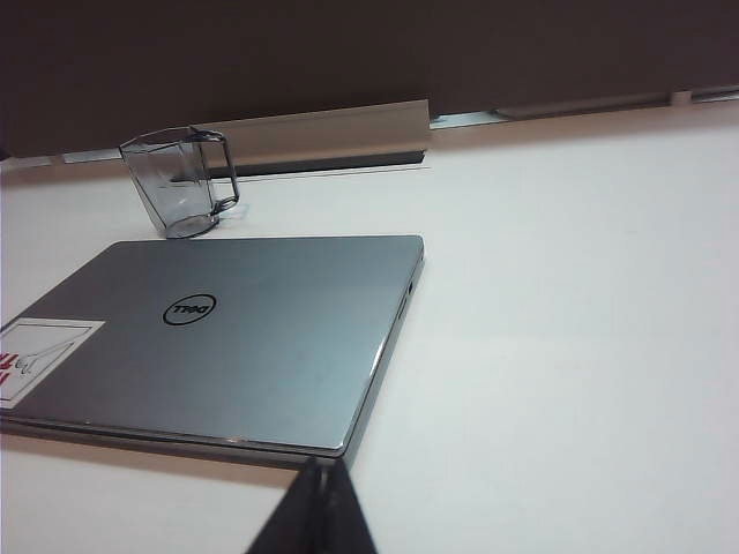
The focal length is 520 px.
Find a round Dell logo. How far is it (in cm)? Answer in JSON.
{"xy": [188, 309], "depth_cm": 40.2}
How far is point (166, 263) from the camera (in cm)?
47.5
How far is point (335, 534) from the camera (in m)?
0.08
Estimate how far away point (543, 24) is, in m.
0.64
